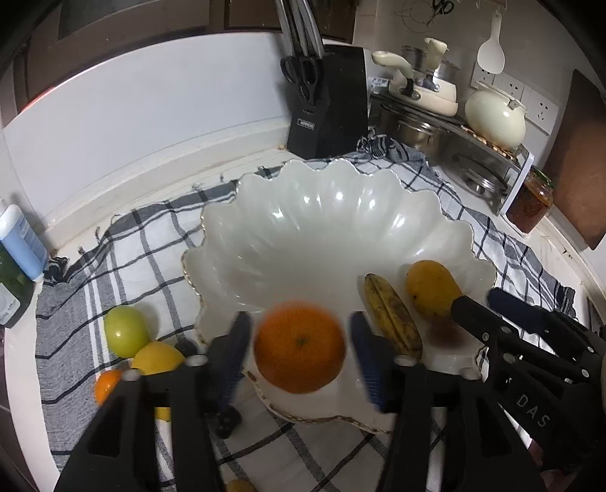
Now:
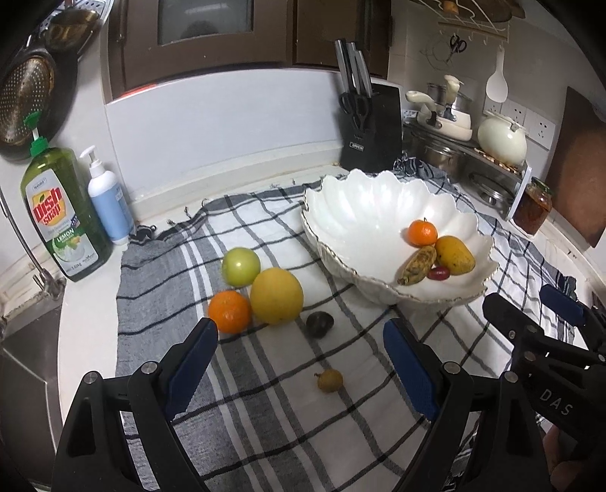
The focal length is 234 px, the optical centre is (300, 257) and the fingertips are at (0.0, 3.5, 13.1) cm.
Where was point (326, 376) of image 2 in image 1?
[236, 486]
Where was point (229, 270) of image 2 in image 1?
[111, 339]
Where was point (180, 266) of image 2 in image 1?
[81, 316]
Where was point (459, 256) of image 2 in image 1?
[444, 302]
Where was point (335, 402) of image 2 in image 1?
out of view
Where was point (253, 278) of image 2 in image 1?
[136, 351]
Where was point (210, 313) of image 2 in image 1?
[97, 397]
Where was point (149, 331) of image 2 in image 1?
[62, 401]
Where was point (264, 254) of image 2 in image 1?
[163, 300]
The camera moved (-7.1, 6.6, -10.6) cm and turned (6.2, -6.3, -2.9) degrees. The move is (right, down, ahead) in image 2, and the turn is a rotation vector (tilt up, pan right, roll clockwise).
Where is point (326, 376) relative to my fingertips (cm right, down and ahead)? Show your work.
Match in image 1: (236, 486)
Lens distortion: too large to triangulate
Estimated depth ≈ 18.6 cm
Right of the camera ≈ 2.3 cm
Down from the camera ≈ 10.5 cm
From the fingertips = (right, down, depth) - fingertips = (2.3, 10.5, 18.6) - (0.0, 3.5, 13.1) = (2.3, 7.0, 5.5) cm
If I closed now, would that point be between the fingertips? no
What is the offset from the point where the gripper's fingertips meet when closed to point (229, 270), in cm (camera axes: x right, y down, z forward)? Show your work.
Match in image 1: (111, 339)
Lens distortion: too large to triangulate
Estimated depth ≈ 25.5 cm
Right of the camera ≈ -8.0 cm
Down from the camera ≈ 1.5 cm
From the fingertips = (right, down, depth) - fingertips = (-8.0, 1.5, 25.5) - (0.0, 3.5, 13.1) = (-8.0, -2.0, 12.4) cm
If I closed now, would that point be between the fingertips? no
